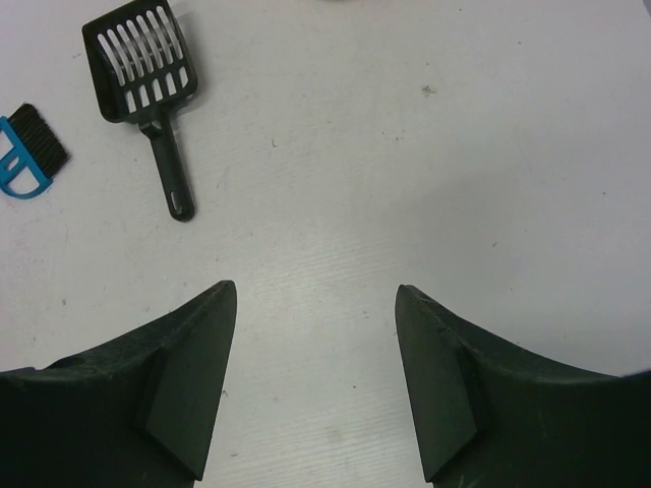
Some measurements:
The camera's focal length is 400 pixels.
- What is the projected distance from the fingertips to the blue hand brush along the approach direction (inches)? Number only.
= 10.4
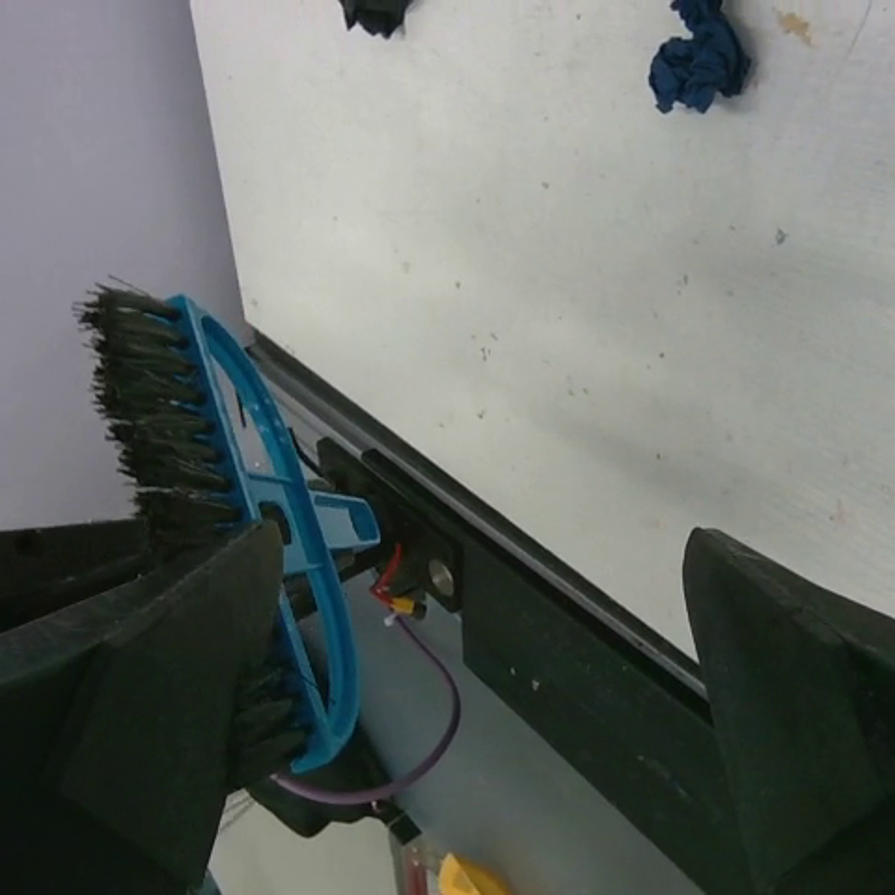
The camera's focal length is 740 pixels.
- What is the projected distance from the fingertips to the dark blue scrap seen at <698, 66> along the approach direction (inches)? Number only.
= 6.7
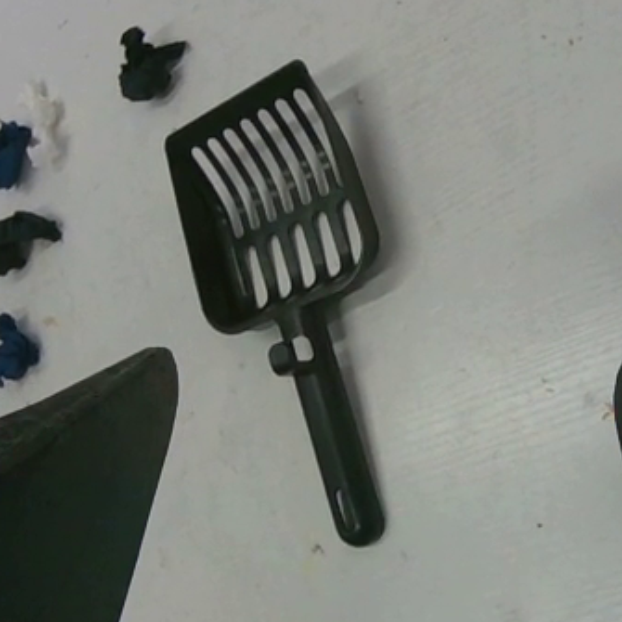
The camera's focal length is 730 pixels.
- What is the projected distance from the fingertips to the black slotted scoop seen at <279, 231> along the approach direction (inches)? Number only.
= 7.2
